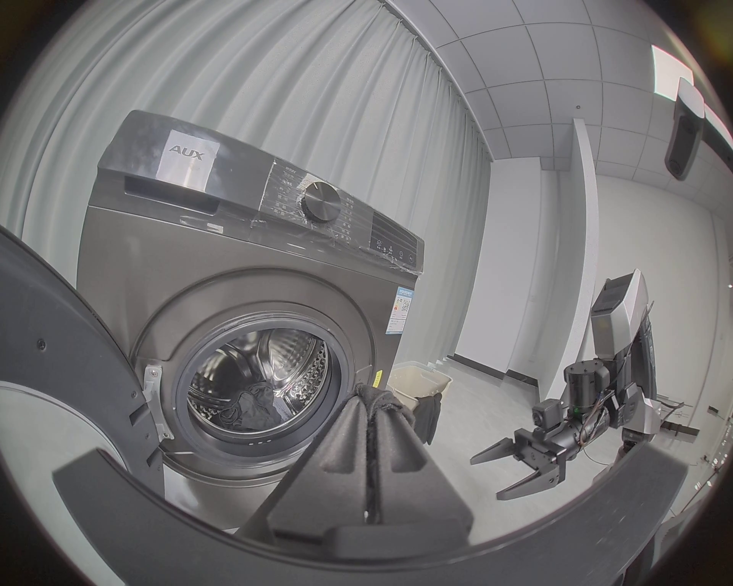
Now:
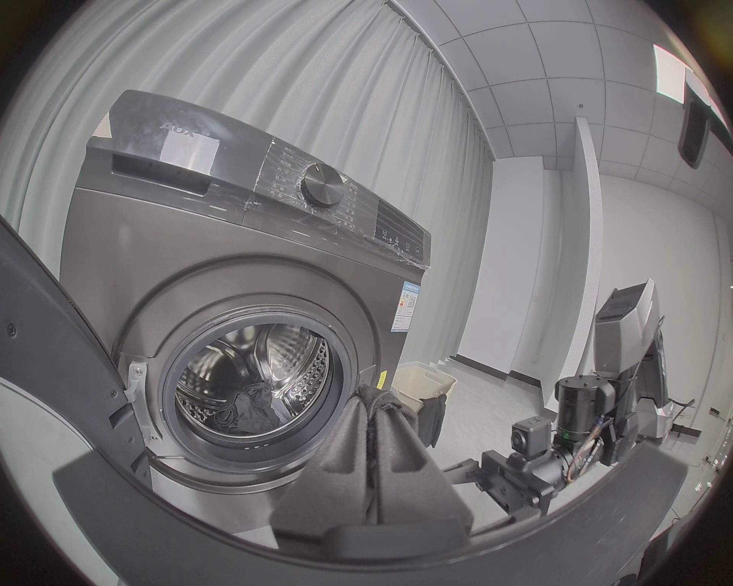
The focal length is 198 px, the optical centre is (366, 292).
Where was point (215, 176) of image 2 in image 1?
[222, 197]
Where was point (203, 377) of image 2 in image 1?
[207, 377]
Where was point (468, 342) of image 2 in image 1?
[466, 340]
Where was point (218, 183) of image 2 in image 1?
[226, 203]
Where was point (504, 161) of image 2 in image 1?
[502, 162]
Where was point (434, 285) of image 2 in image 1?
[431, 286]
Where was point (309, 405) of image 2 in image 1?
[309, 403]
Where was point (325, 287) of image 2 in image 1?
[324, 295]
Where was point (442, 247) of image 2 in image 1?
[439, 249]
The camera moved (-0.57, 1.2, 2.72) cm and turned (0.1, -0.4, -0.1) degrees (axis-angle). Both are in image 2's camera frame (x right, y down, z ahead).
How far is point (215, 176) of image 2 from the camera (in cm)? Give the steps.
Match in image 1: (222, 197)
Lens distortion: too large to triangulate
Depth ≈ 15.5 cm
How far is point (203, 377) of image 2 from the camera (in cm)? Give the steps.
Match in image 1: (207, 377)
Lens distortion: too large to triangulate
Depth ≈ 42.8 cm
